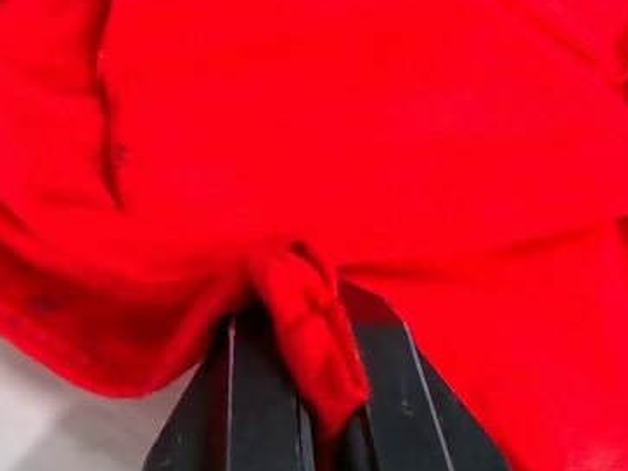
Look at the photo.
Of point (402, 7) and point (30, 234), which lies nearer to the camera?
a. point (402, 7)
b. point (30, 234)
Answer: b
What's the depth to point (286, 103)?
a. 6.8 centimeters
b. 11.7 centimeters
Answer: b
Need the closer of point (111, 426) and point (473, 99) to the camera.
a. point (111, 426)
b. point (473, 99)
Answer: a
